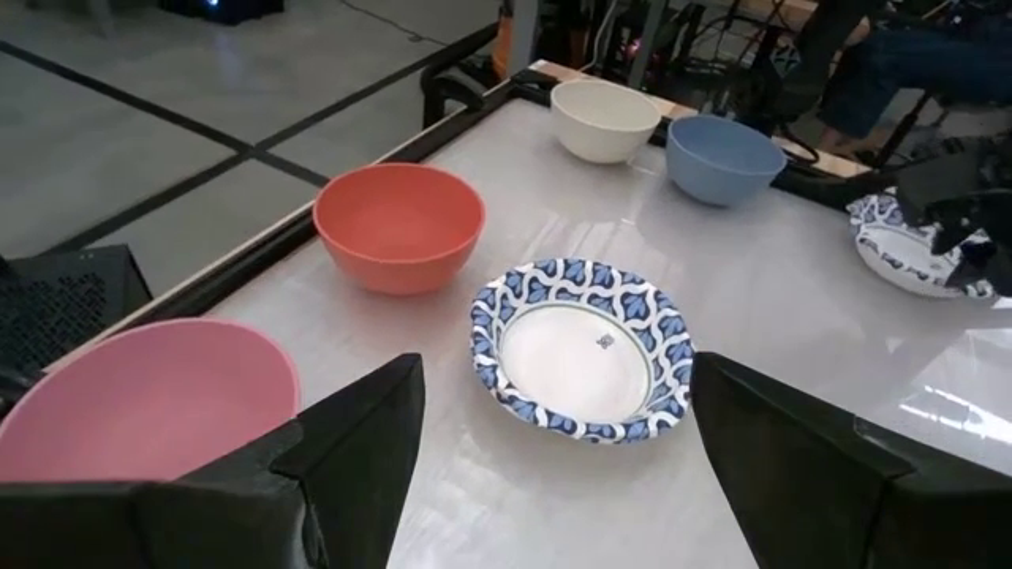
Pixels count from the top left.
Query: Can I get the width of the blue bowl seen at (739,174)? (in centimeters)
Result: 13.1 cm
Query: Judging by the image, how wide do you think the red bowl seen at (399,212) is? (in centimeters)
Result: 14.7 cm
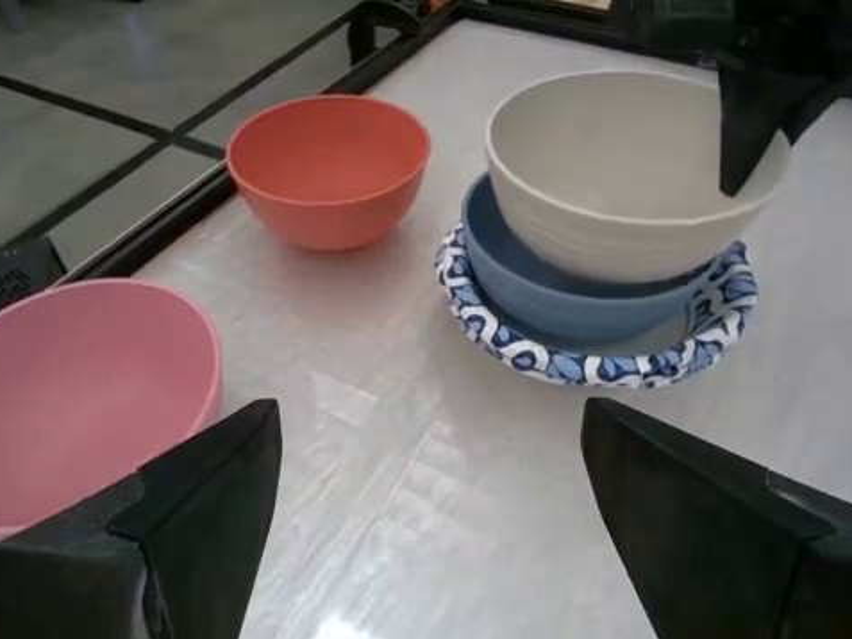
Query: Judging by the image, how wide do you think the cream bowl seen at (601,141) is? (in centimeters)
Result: 14.6 cm
